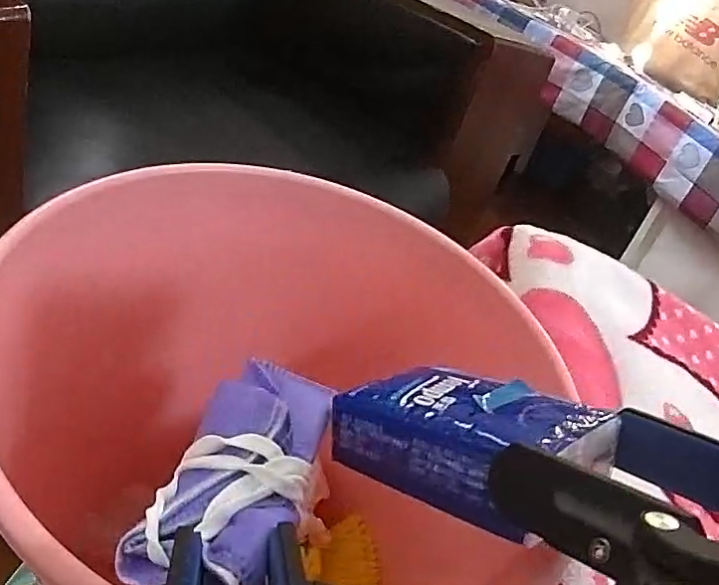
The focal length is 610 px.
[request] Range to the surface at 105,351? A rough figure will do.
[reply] Roughly 0.26 meters from the viewpoint.
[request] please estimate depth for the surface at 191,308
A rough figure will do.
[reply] I'd say 0.29 meters.
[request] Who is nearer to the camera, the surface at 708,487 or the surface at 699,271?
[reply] The surface at 708,487 is closer.
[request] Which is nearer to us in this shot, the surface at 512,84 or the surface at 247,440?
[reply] Closer: the surface at 247,440
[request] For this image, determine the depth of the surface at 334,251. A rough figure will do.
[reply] Depth: 0.30 meters.
